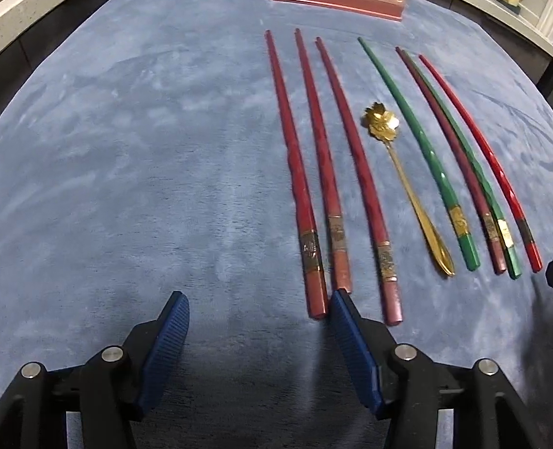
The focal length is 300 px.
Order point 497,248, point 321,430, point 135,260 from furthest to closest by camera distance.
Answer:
point 497,248
point 135,260
point 321,430

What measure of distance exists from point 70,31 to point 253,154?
0.408 metres

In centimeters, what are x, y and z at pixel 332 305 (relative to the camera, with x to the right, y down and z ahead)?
(2.4, 3.4, 12.1)

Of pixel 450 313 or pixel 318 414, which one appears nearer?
pixel 318 414

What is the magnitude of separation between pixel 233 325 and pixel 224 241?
0.039 meters

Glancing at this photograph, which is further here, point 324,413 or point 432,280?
point 432,280

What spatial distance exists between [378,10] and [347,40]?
126mm

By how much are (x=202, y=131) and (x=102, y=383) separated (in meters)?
0.144

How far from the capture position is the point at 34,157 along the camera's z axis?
0.476 feet

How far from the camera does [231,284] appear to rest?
0.416 ft

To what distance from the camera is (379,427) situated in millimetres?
102

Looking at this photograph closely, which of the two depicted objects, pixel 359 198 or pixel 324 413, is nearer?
pixel 324 413

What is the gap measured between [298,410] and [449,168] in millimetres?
174

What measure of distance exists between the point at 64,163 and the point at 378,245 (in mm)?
185

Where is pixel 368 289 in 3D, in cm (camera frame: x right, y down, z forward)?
(4.3, 3.0, 13.2)

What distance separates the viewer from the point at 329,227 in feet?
0.475

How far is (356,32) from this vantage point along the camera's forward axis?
26.1cm

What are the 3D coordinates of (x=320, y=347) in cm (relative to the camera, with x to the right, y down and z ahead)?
(1.9, 5.2, 11.8)

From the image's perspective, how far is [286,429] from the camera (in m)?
0.100

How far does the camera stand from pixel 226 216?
14.2 centimetres

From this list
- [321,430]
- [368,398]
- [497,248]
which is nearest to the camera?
[368,398]

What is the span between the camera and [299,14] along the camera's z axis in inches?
10.52

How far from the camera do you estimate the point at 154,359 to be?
0.075 m
